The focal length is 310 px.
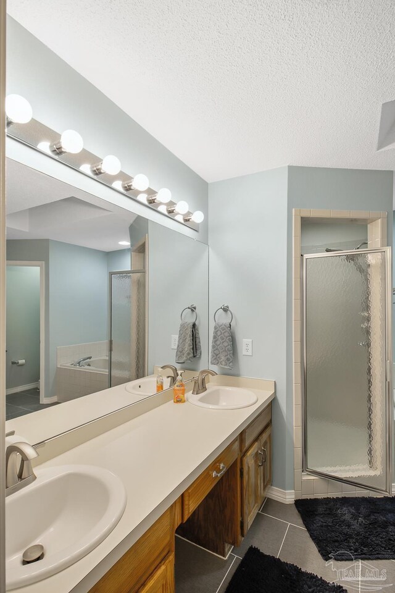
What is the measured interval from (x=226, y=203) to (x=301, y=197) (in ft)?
1.85

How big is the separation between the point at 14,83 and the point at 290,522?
263 cm

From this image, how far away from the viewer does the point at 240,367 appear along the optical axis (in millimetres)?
2365

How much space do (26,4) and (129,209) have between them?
84cm

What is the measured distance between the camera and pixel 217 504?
1691 millimetres

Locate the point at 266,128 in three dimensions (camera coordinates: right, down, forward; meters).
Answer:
(0.39, -0.95, 1.78)

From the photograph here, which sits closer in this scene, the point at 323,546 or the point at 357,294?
the point at 323,546

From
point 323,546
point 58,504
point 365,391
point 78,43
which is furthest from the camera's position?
point 365,391

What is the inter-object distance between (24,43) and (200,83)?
0.71 meters

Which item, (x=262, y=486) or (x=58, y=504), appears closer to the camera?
(x=58, y=504)

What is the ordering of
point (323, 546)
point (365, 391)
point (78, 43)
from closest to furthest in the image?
point (78, 43) < point (323, 546) < point (365, 391)

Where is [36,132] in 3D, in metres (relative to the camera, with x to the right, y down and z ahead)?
(-0.59, -0.61, 1.16)

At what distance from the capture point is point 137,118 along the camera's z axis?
170cm

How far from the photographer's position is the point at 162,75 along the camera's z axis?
1384 mm

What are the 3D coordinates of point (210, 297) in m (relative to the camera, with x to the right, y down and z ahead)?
(0.10, 0.01, 2.52)

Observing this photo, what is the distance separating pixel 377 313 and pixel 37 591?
2.12 m

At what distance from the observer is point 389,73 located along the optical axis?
1.35 m

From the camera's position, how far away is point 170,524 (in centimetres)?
103

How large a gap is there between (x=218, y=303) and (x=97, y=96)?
1550 millimetres

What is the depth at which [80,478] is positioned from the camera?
1047 mm

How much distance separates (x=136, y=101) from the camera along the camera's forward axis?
156 centimetres

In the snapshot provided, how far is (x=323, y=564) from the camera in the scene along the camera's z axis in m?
1.65

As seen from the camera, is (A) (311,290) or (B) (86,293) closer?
(B) (86,293)
